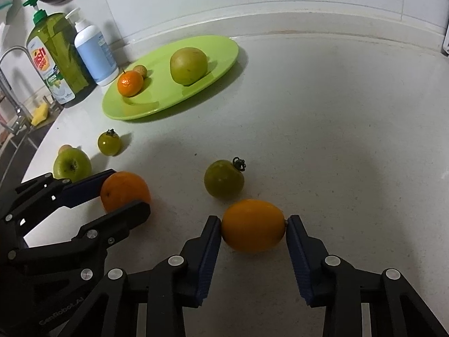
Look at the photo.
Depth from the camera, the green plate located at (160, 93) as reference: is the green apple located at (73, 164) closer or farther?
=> closer
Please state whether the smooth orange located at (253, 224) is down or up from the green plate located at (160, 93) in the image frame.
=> down
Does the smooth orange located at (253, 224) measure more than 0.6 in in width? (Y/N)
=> Y
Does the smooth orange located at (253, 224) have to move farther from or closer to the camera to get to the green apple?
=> farther
